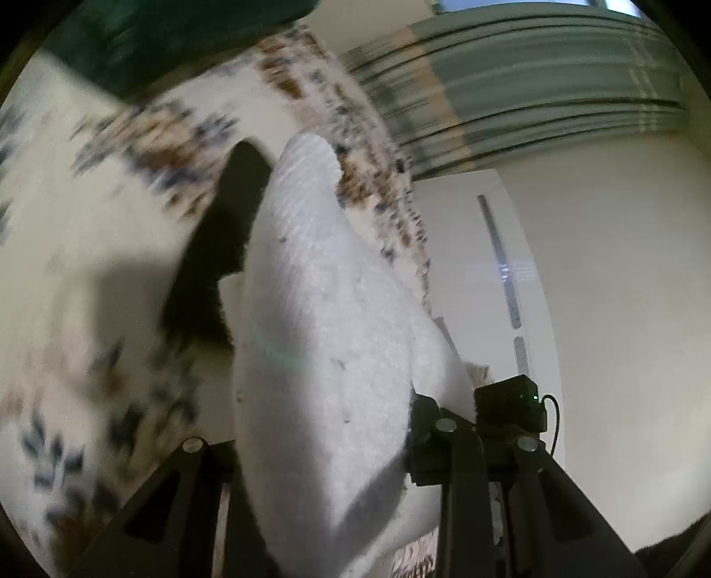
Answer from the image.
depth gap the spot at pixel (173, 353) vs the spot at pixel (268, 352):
0.127 m
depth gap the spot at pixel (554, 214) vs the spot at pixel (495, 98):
0.127 m
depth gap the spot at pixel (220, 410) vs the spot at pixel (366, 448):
0.155 m
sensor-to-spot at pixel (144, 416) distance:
0.153 m
